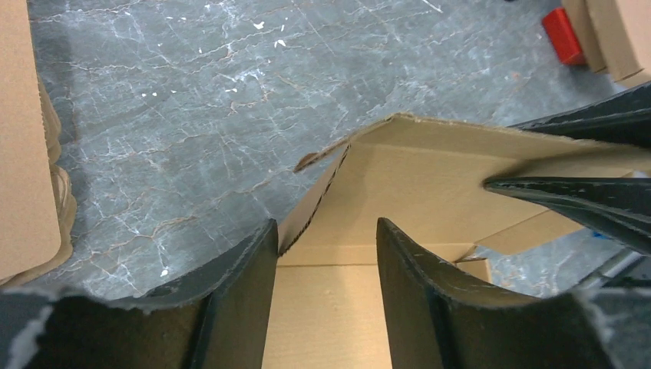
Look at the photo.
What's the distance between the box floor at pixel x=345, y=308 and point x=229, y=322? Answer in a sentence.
Measured in 3D, the distance from the box floor at pixel x=345, y=308 to point x=229, y=322 is 19.3 cm.
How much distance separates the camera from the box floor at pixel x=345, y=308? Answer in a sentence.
From the lens, the box floor at pixel x=345, y=308 is about 25.7 cm away.
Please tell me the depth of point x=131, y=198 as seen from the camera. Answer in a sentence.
From the look of it, point x=131, y=198 is 22.2 cm from the camera.
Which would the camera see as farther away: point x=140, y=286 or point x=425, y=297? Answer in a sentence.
Between point x=425, y=297 and point x=140, y=286, the one that lies farther from the camera is point x=140, y=286.
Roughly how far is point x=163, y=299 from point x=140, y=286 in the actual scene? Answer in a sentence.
The segment joining point x=163, y=299 and point x=140, y=286 has a length of 17.3 cm.
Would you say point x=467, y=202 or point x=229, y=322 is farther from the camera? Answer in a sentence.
In terms of distance to the camera, between point x=467, y=202 and point x=229, y=322 the larger belongs to point x=467, y=202.
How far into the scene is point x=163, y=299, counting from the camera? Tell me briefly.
Measured from the camera, point x=163, y=299 is 6.6 cm away.
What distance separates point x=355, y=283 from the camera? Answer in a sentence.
Relative to the camera, point x=355, y=283 sits at a depth of 26.7 cm.
